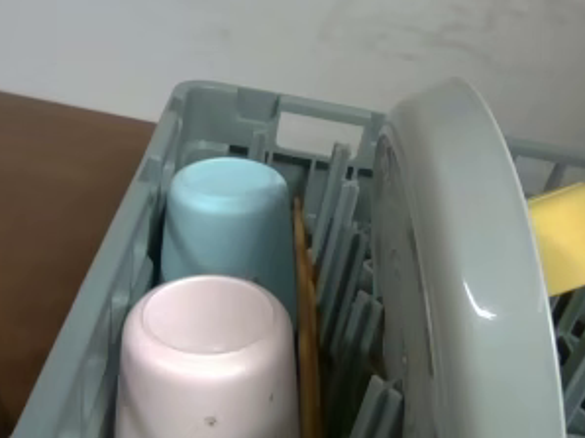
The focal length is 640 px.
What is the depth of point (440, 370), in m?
0.144
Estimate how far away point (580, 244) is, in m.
0.327
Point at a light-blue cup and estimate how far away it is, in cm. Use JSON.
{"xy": [226, 213], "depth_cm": 28.9}
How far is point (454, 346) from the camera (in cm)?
13.9
